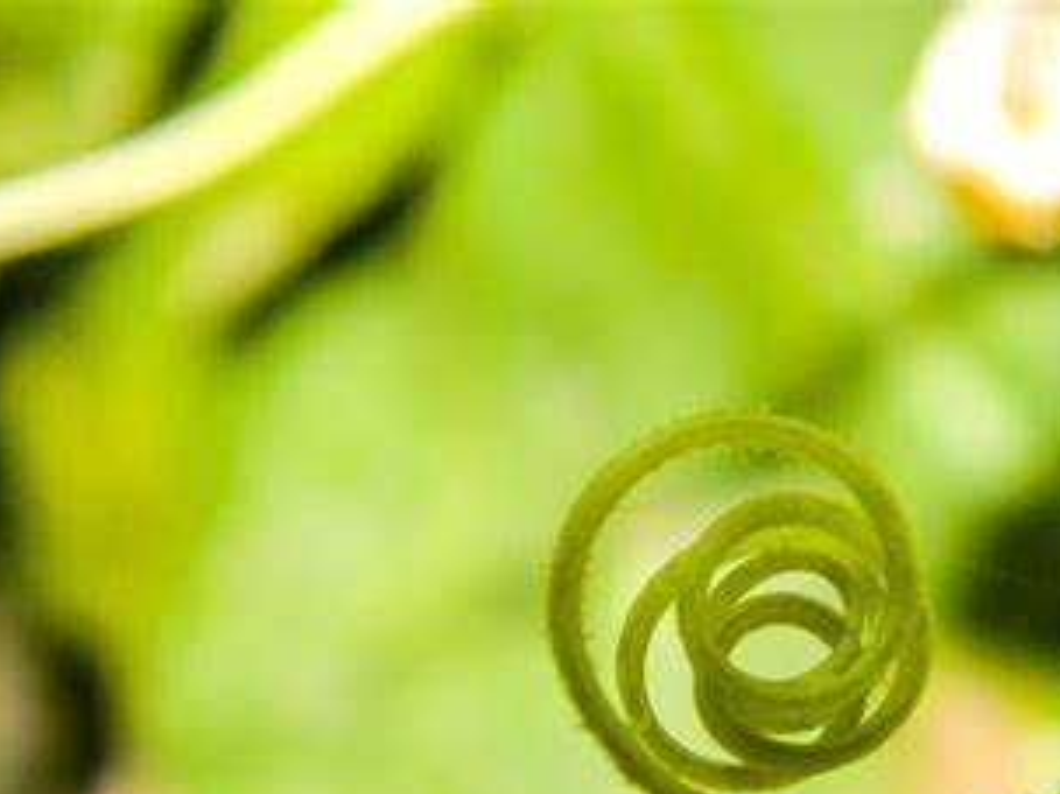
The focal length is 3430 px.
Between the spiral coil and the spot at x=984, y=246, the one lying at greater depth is the spot at x=984, y=246.
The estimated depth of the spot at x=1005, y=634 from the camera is 6.5 inches.
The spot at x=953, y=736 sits 6.5 inches from the camera.
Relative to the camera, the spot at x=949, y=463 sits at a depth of 6.6 inches.
